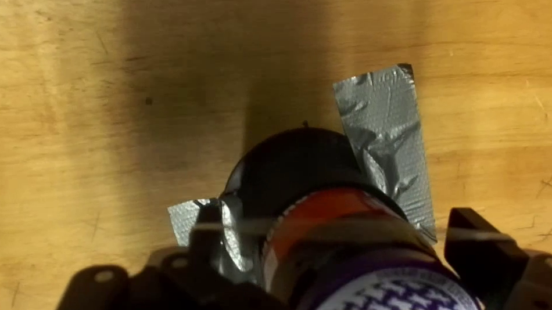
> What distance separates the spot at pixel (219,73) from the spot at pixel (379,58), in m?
0.094 meters.
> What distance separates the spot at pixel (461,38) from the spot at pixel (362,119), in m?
0.075 meters.
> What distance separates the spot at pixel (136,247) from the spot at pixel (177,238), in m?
0.026 meters.
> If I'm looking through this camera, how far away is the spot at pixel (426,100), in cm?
26.9 centimeters.
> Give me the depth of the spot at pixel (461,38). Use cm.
26.1 centimeters.
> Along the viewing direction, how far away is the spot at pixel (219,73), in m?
0.243 meters.
